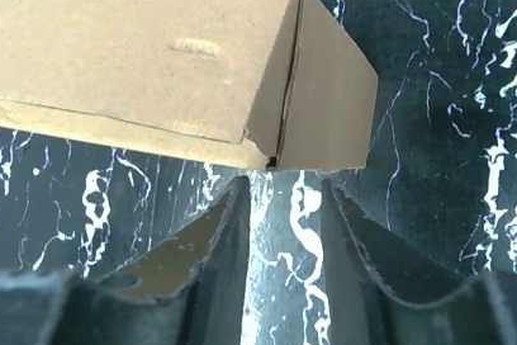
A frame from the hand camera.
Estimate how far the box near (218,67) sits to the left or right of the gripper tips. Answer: 2 centimeters left
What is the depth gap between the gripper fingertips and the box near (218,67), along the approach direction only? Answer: 3 centimeters
